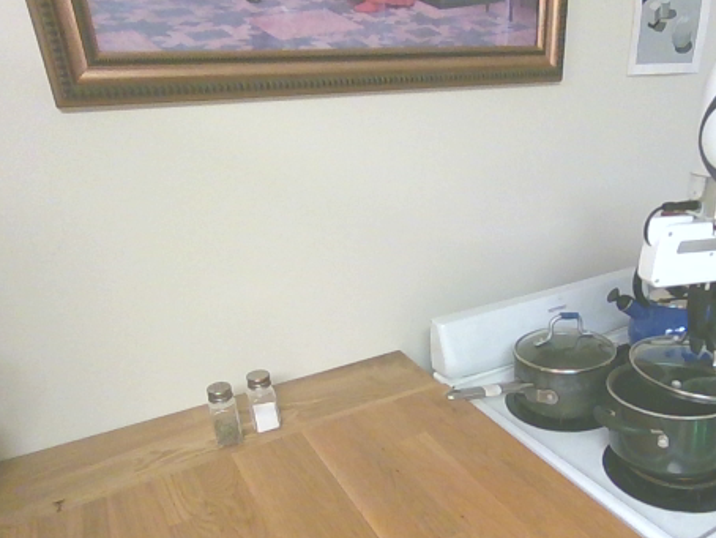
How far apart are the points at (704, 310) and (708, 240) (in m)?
0.088
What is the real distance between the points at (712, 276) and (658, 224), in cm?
9.7
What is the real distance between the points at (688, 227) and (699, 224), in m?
0.015
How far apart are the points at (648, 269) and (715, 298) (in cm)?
11.4
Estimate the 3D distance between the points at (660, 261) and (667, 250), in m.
0.015
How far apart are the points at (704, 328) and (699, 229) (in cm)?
13.2
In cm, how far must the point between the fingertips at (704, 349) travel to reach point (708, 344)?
1.0
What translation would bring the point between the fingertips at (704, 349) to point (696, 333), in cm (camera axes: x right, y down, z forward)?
-1.5, -2.0, -1.2
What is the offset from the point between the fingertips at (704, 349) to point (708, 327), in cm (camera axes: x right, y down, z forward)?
-0.4, -2.8, -2.4
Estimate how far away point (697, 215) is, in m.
0.722
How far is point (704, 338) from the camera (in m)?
0.788
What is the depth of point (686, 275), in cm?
73.9
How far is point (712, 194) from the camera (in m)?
0.703
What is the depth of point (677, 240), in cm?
71.9
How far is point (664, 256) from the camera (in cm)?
72.1
